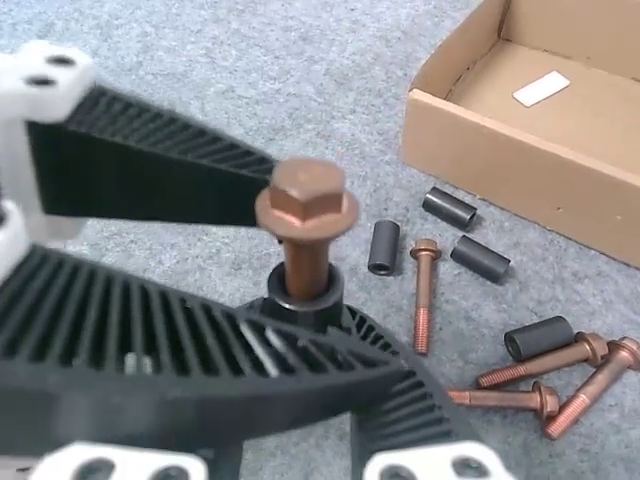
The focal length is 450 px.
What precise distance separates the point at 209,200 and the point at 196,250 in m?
0.23

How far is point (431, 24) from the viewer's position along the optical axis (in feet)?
1.43

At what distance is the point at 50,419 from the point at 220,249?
0.26 m

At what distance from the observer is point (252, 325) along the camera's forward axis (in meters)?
0.07

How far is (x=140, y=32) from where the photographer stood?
1.495ft

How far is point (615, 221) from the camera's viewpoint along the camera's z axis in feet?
0.89

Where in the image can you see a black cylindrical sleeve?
[305, 315]

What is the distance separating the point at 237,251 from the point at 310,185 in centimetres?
24.3

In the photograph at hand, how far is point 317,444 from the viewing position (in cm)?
25.1

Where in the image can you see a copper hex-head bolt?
(302, 214)

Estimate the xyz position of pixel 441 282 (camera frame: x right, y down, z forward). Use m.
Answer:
(0.074, 0.028, 0.296)

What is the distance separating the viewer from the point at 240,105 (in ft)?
1.28

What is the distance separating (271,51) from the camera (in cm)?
42.9

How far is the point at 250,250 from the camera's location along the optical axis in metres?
0.32

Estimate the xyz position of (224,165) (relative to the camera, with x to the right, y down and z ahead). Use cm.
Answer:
(-2.2, -1.6, 9.6)

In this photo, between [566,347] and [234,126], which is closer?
[566,347]

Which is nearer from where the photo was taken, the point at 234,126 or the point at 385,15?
the point at 234,126

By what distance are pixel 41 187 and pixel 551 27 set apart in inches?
16.55

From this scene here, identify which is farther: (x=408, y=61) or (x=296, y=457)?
(x=408, y=61)
